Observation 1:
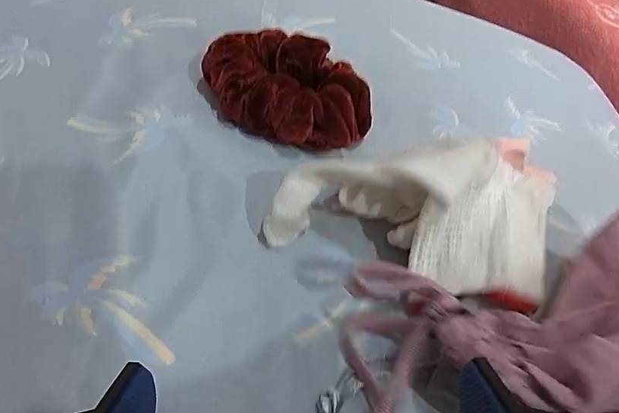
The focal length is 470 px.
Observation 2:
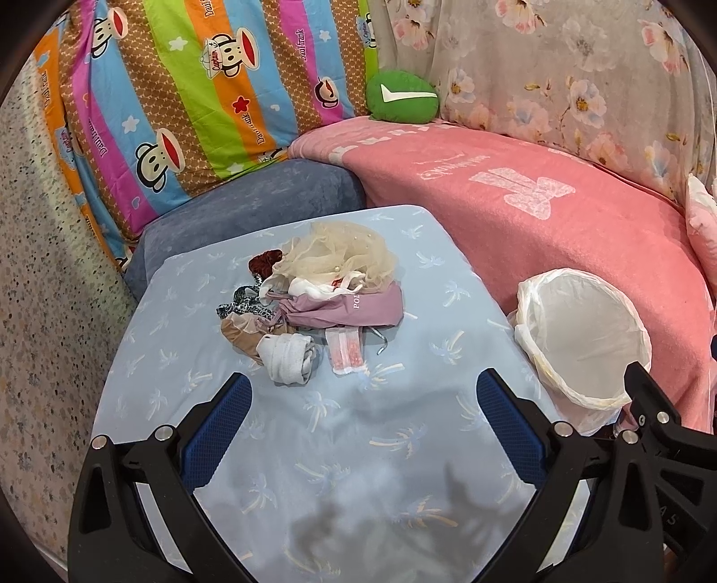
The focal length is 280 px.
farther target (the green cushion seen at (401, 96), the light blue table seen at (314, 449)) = green cushion
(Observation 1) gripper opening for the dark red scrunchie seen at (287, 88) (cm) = 8.5
